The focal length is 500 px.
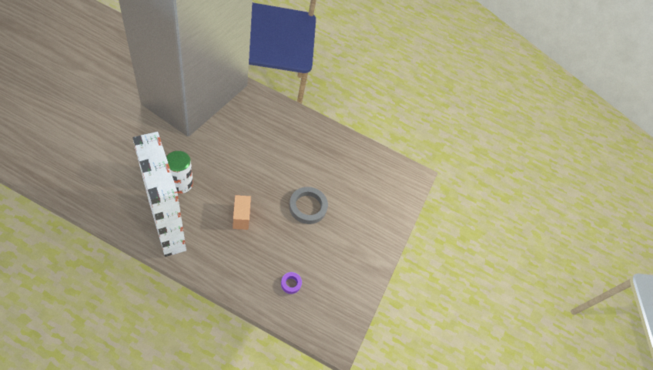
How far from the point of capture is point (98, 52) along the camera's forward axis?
160.0cm

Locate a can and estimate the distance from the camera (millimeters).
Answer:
(180,170), 1292 millimeters

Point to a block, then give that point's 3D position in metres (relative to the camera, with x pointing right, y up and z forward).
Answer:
(242, 212), at (-0.224, -0.073, 1.327)

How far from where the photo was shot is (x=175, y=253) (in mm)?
1296

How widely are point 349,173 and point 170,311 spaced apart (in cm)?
112.6

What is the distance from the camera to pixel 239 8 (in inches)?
51.86

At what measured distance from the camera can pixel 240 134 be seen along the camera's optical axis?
1.529m

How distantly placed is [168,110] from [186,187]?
9.73 inches

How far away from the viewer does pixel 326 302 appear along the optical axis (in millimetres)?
1300

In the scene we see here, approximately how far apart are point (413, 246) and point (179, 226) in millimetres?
1562

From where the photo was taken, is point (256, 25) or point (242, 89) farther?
point (256, 25)

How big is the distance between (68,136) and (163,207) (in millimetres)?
544

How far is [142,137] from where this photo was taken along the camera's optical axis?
1.108 m

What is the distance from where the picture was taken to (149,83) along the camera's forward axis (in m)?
1.402

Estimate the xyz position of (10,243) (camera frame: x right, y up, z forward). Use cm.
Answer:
(-137.7, -25.7, 217.3)

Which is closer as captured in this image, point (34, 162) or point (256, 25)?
point (34, 162)

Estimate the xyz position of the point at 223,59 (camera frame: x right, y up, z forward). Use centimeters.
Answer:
(-29.0, 35.2, 140.5)

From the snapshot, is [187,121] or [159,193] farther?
[187,121]

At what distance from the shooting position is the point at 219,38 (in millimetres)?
1324
